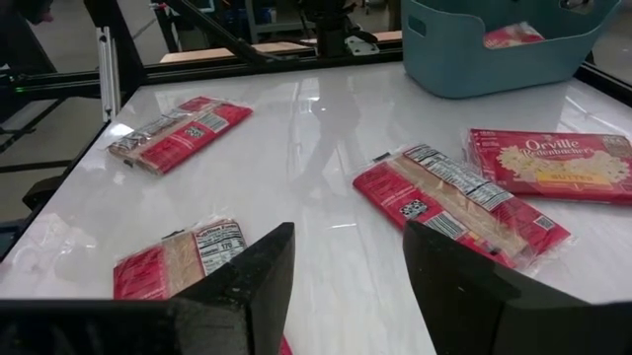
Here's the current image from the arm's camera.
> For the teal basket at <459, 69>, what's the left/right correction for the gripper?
0.175 meters to the right.
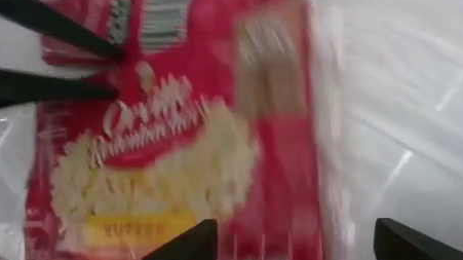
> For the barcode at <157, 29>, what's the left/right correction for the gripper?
0.059 meters to the left.
